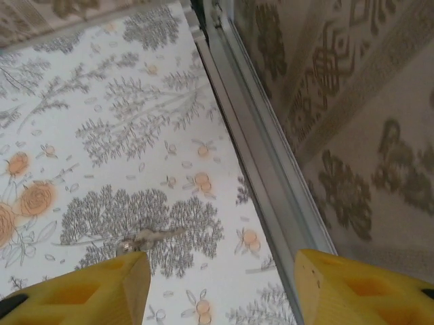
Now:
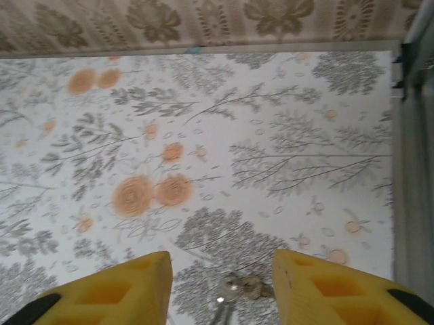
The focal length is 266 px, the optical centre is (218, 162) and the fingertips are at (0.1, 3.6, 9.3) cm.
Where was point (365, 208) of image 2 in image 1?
[206, 132]
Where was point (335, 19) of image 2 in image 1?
out of view
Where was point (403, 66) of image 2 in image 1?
[195, 12]
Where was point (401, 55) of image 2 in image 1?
[192, 4]
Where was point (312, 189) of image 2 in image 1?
[161, 136]
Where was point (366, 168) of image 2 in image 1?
[196, 102]
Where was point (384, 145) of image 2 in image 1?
[202, 78]
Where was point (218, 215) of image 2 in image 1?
[91, 198]
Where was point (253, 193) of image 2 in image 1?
[114, 163]
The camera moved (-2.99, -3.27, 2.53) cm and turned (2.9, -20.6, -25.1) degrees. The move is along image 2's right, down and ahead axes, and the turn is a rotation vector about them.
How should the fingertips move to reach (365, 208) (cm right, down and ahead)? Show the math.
Match in image 1: (206, 132)
Lens distortion: small
Corrected for the turn = (206, 132) rotated by (-2.9, 20.6, 25.1) degrees = (313, 163)
Parallax in x = 313 - 365 = -52 px
Pixels from centre = 313 - 218 = 95 px
Depth = (focal length * move right - pixels from centre * move ahead) / parallax = (266 * (-2.99) - 95 * 2.53) / (-52) = (-795.34 - 240.35) / (-52) = -1035.69 / (-52) = 19.9 cm
Right of the camera ~ 11.1 cm
Down from the camera ~ 3.5 cm
From the fingertips = (right, down, depth) - fingertips = (11.1, 3.5, 19.9) - (0.1, 3.6, 9.3) = (11.0, -0.1, 10.6) cm
Would closing now pinch that exact spot? no
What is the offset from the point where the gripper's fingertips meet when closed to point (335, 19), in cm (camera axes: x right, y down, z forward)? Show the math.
Match in image 1: out of view, so can't triangulate
Estimated depth ~ 25.7 cm
Right of the camera ~ 11.4 cm
Down from the camera ~ -14.0 cm
From the fingertips = (right, down, depth) - fingertips = (11.4, -14.0, 25.7) - (0.1, 3.6, 9.3) = (11.3, -17.6, 16.4) cm
Would closing now pinch that exact spot? no
